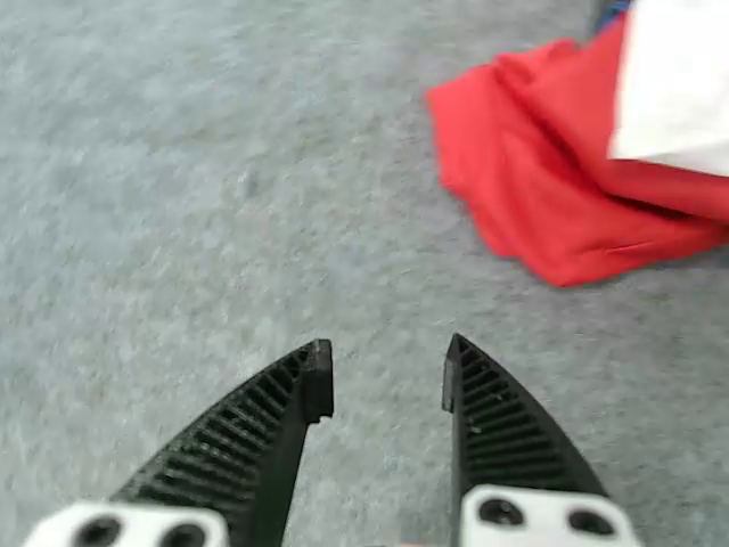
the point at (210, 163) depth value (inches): 11.3
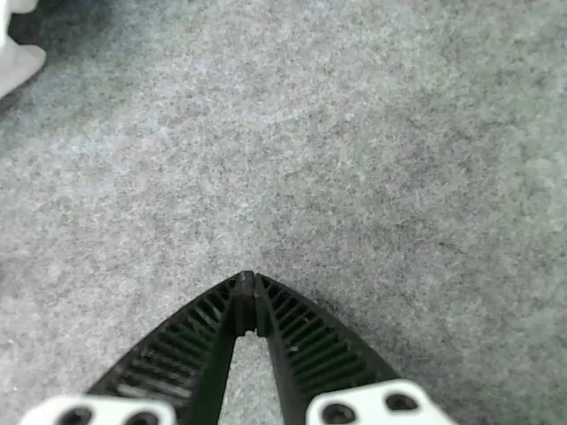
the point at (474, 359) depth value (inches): 4.8
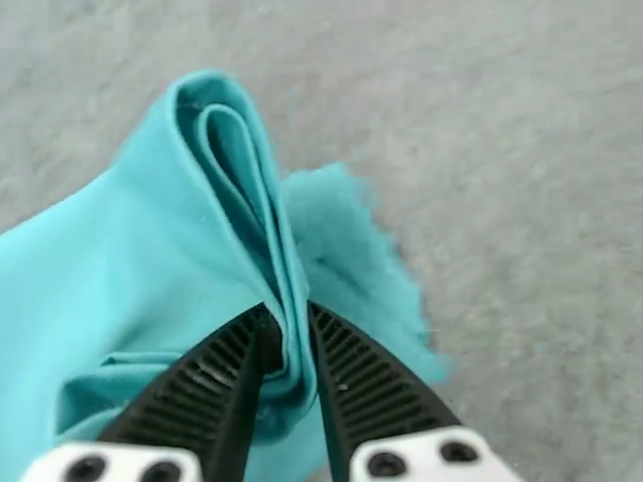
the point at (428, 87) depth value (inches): 10.4
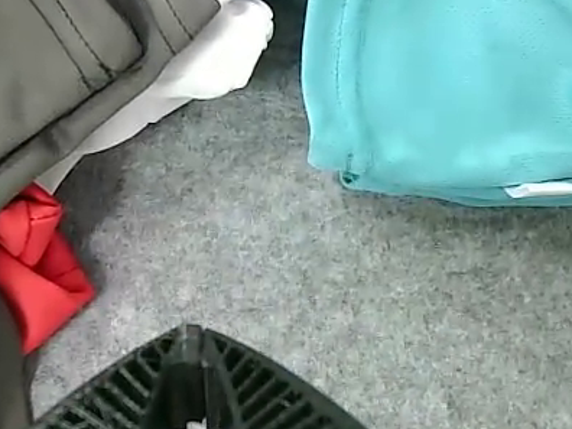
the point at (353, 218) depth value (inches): 8.9
